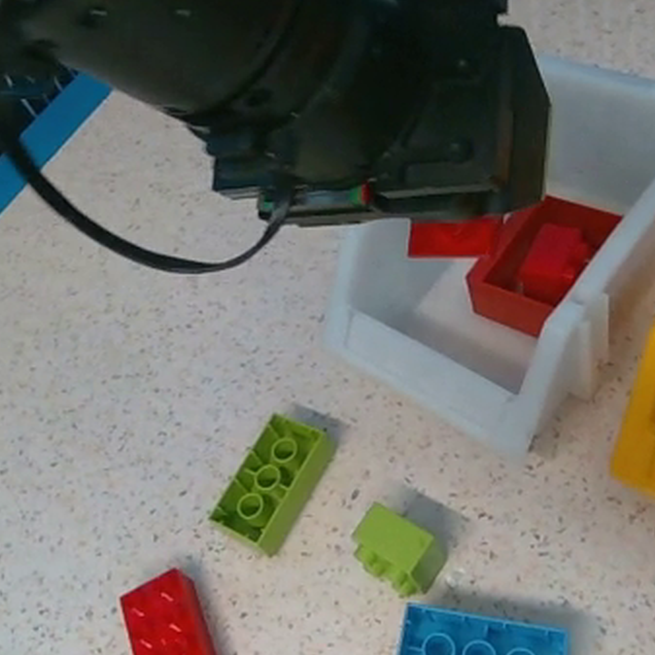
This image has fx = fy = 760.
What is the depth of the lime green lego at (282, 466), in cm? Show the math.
Real span ≈ 6.2 cm
Edge pixels: (241, 537), (306, 427)
Span in pixels = √((306 - 241)² + (537 - 427)²) = 128 px
Depth = focal length · real span / span in pixels = 760 · 6.2 / 128 = 36.8 cm
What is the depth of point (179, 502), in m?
0.404
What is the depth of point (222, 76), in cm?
16.0
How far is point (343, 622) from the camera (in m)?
0.341
